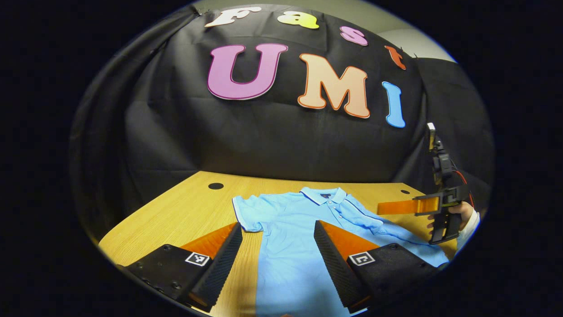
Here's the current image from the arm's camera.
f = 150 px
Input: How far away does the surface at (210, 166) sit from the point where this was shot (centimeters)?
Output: Approx. 58.1 cm
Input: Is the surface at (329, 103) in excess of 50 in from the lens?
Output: No
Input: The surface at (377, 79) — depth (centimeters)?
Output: Approx. 49.7 cm
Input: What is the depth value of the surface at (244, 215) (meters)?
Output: Approx. 0.305 m
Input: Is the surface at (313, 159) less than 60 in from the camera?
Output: Yes
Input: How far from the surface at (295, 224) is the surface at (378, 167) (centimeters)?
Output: Approx. 55.8 cm
